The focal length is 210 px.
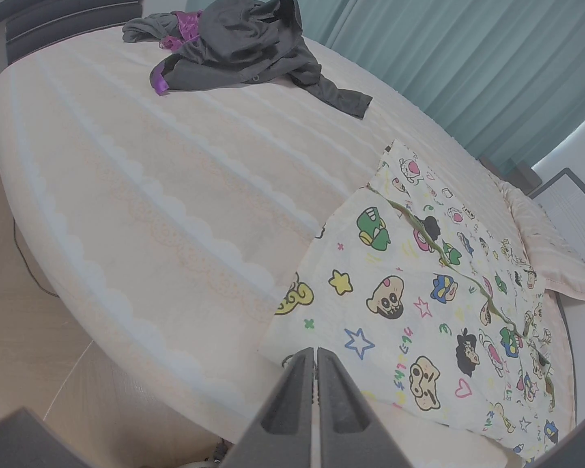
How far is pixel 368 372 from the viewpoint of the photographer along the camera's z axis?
13.1 cm

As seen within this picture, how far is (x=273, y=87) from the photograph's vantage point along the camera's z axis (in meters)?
0.35

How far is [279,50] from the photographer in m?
0.32

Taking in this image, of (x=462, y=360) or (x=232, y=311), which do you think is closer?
(x=232, y=311)

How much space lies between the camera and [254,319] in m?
0.13

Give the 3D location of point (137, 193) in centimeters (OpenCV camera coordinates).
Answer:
(-12.7, -3.3, 15.1)

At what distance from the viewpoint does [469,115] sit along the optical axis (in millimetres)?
1031

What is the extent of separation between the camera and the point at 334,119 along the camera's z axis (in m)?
0.36

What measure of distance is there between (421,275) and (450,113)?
5.156 feet

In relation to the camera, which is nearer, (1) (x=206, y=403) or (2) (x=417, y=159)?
(1) (x=206, y=403)

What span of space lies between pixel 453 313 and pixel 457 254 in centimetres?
10.8

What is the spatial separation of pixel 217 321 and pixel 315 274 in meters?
0.08

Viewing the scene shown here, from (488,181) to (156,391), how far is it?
1262 millimetres

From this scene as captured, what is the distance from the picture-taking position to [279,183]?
211mm

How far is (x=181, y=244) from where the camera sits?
0.470 ft

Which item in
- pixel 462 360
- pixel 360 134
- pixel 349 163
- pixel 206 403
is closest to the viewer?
pixel 206 403

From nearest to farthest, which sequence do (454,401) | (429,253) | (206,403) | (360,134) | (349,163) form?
1. (206,403)
2. (454,401)
3. (429,253)
4. (349,163)
5. (360,134)

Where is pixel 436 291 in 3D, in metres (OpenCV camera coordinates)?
(0.161, 0.064, 0.199)

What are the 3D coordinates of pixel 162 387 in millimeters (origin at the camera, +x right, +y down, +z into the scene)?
(-79, 88, 96)

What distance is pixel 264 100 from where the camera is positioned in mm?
305

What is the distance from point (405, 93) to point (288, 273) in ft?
5.30

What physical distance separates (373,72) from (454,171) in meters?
1.15
